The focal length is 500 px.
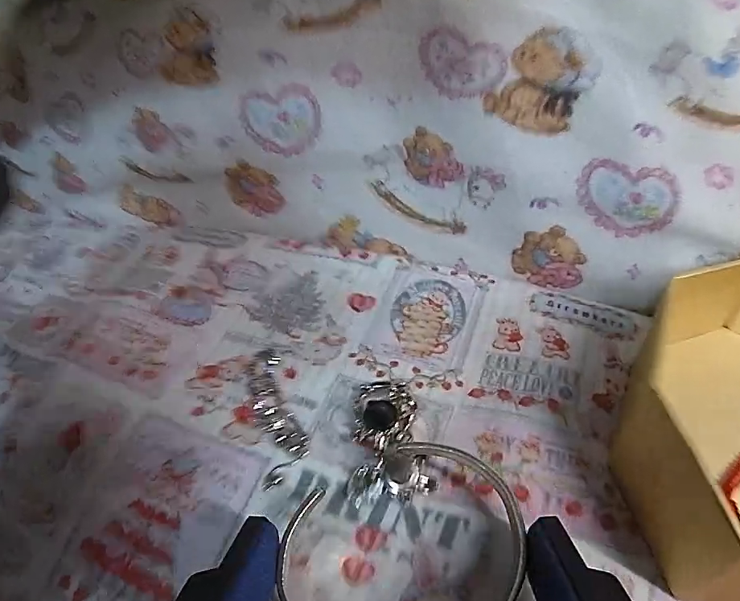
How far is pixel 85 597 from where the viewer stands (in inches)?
4.49

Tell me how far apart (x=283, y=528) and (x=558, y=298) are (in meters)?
0.132

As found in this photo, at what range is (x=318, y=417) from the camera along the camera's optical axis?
158 mm

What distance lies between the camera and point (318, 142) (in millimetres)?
189

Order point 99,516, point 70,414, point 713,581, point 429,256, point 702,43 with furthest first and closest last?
point 429,256 → point 70,414 → point 99,516 → point 702,43 → point 713,581

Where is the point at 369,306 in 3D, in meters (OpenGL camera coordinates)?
(0.000, -0.002, -0.192)

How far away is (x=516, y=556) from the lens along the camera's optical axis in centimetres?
11.6

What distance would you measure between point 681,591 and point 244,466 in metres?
0.137

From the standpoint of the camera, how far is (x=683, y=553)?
0.318ft

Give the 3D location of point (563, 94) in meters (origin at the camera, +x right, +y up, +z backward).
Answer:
(0.060, 0.069, -0.141)

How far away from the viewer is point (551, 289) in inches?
7.77

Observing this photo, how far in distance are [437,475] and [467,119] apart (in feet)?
0.385

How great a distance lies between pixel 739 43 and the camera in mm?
102

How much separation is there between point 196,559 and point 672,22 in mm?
212

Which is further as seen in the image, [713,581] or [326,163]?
[326,163]

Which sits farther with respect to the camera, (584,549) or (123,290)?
(123,290)

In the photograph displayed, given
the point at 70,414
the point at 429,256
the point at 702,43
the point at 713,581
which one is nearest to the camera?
the point at 713,581

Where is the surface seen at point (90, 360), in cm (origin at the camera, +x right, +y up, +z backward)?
(-11.7, -2.0, -18.3)

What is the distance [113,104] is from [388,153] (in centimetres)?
13.8

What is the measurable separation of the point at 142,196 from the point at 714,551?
285mm

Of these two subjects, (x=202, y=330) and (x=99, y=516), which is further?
(x=202, y=330)

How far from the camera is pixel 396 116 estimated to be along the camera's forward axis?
17.0 centimetres

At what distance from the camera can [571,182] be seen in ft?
0.528
